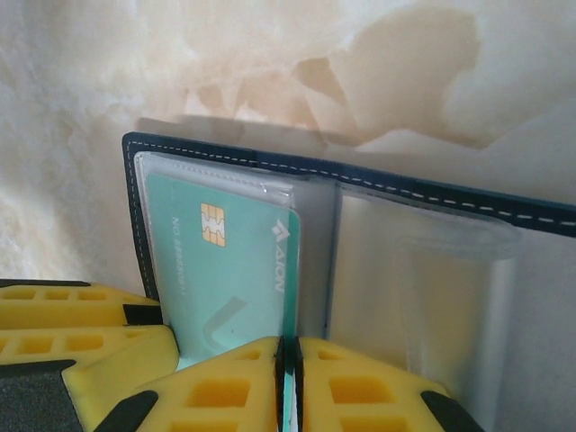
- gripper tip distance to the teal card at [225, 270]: 2.8 centimeters
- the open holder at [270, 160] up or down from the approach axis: up
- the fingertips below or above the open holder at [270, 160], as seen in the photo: below
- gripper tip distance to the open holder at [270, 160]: 5.2 centimeters
